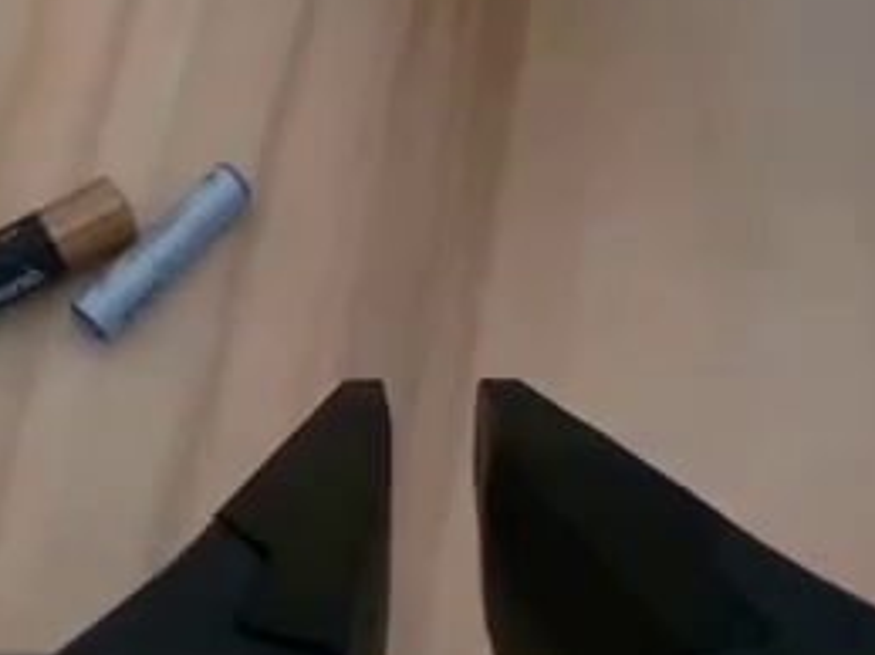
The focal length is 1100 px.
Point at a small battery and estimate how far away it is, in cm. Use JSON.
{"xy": [153, 265], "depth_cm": 21.3}
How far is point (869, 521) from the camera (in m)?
0.208
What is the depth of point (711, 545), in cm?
7.0
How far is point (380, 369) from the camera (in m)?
0.215
